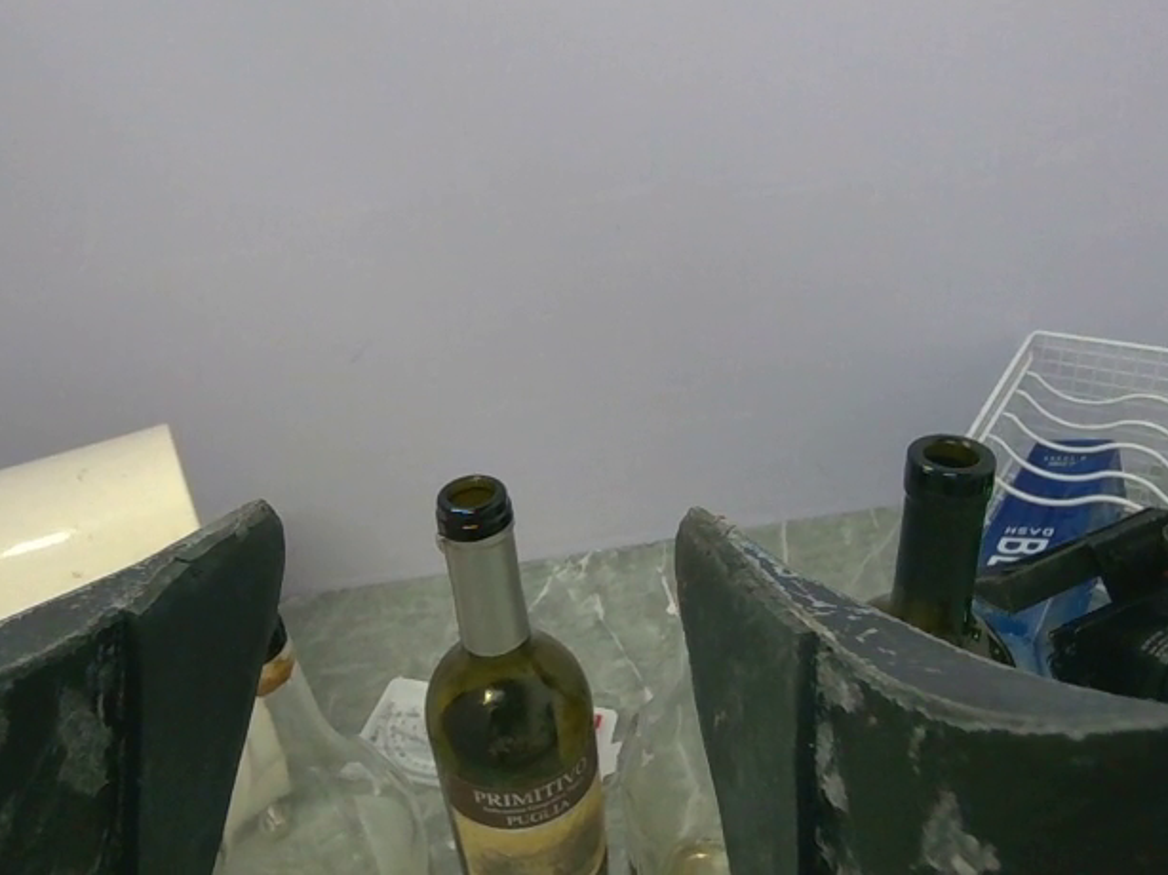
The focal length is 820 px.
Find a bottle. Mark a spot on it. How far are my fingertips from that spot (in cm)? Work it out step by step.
Where the fingertips would meet: at (477, 520), depth ~ 14.9 cm
Bottle: at (510, 695), depth ~ 33.5 cm
Ahead = object depth - fingertip depth = 33.5 - 14.9 = 18.6 cm
Right of the fingertips ~ 0.6 cm
Down from the fingertips ~ 9.3 cm
Total distance = sqrt(ahead**2 + right**2 + down**2) = sqrt(18.6**2 + 0.6**2 + 9.3**2) = 20.8 cm
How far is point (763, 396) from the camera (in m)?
0.69
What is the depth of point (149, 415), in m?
0.66
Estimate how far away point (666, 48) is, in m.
0.56
